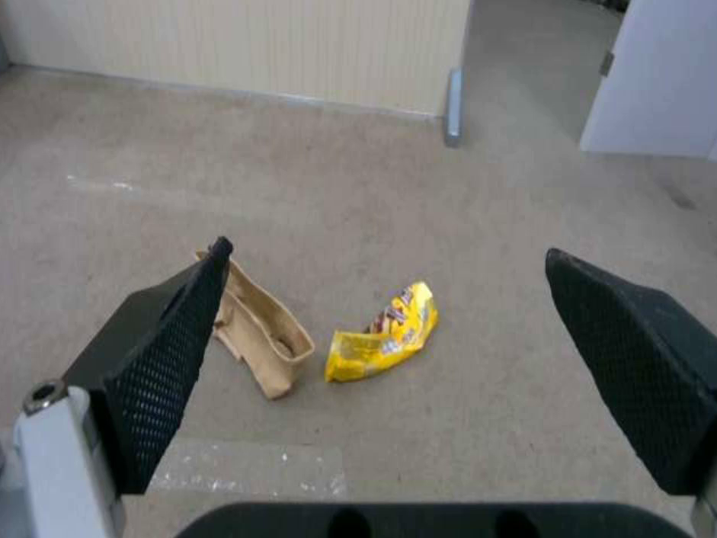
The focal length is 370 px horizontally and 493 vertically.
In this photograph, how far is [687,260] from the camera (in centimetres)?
76.5

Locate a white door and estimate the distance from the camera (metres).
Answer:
(665, 69), 0.966 metres

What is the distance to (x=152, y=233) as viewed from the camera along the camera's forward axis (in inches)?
26.09

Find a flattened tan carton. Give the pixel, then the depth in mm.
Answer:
(258, 328), 484 mm

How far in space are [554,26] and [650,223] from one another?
1599 mm

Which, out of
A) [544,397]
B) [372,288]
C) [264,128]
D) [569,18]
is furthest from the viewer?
[569,18]

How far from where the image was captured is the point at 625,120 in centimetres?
102.4

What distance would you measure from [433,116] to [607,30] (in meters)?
1.741

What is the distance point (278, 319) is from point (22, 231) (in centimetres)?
49.7

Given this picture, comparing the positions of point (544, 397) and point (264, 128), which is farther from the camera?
point (264, 128)

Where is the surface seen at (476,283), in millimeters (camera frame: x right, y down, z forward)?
(209, 19, 658)

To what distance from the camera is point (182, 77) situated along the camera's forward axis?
3.434 ft

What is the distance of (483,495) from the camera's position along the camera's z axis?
1.427ft

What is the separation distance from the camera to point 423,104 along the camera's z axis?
1.074 m

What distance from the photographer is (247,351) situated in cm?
49.9

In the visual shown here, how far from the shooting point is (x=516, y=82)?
4.518 feet

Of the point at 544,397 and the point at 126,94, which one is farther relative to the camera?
the point at 126,94

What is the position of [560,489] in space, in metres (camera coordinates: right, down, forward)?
(0.240, 0.197, 0.439)

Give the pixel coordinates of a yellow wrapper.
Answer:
[387,334]

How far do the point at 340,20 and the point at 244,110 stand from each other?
312mm
